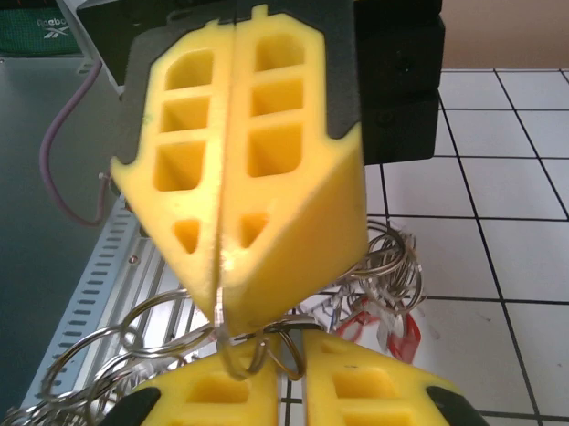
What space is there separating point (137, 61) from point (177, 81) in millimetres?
12

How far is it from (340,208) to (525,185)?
0.461 metres

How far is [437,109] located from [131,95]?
0.296 feet

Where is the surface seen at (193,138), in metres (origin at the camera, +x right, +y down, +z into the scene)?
(-0.018, -0.015, 0.071)

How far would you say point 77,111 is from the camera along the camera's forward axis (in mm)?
565

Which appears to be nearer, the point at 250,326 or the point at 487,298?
the point at 250,326

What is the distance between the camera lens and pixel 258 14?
8.1 cm

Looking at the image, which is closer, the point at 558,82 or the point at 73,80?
the point at 558,82

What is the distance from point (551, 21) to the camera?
0.570 m

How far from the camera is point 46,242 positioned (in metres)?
0.412

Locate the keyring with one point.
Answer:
(219, 335)

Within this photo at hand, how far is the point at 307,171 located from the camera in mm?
62

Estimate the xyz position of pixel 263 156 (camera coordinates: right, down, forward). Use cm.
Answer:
(-0.4, -1.1, 7.1)

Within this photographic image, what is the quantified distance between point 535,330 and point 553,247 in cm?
10.3

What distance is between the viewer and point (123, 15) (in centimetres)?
10.1

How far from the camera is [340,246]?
72 mm

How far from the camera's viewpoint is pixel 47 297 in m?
0.369
